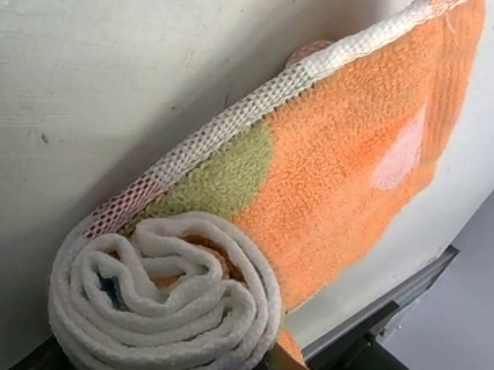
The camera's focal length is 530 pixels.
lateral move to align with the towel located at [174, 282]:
Right: 0.5 cm
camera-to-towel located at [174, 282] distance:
11.3 cm
